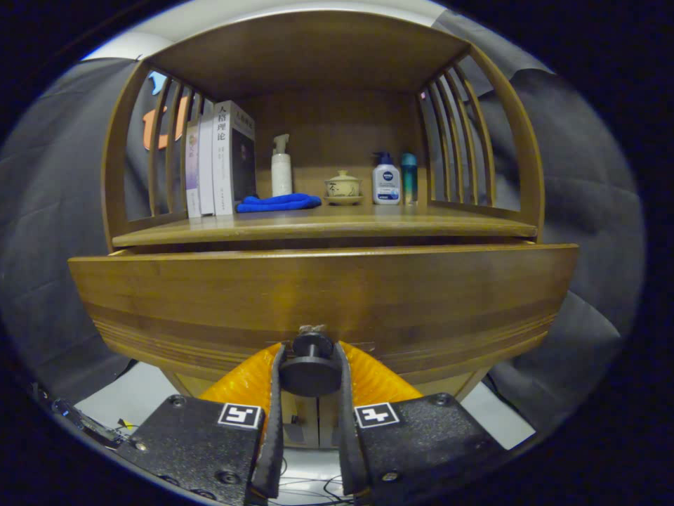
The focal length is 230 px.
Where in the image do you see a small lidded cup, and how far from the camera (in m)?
[342,186], 0.445 m

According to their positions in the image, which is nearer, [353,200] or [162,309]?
[162,309]

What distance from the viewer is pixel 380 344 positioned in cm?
17.0

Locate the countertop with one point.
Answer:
(321,226)

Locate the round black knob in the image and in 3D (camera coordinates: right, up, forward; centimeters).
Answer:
(309, 365), at (-1.3, -7.1, 11.0)

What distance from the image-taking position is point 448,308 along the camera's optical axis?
16.5cm

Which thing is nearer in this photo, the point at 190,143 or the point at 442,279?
the point at 442,279

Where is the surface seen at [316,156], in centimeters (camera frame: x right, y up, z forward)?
(-4.5, 27.9, 52.1)

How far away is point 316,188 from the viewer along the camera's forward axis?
53.8cm

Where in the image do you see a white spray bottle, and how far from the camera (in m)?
[281,167], 0.460 m

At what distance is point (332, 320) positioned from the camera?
161mm

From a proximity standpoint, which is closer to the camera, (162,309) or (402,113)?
(162,309)

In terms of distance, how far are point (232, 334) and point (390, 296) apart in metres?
0.13

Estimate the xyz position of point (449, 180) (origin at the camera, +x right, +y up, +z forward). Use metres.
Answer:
(0.262, 0.189, 0.446)

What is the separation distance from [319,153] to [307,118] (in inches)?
5.07

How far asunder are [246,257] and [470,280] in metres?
0.17

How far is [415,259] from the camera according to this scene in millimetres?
149

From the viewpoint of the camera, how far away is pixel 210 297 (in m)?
0.15

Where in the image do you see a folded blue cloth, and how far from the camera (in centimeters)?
(279, 203), 38.2 centimeters

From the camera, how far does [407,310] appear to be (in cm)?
16.2

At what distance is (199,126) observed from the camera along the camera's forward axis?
0.31 meters

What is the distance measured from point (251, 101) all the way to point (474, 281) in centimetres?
69.8
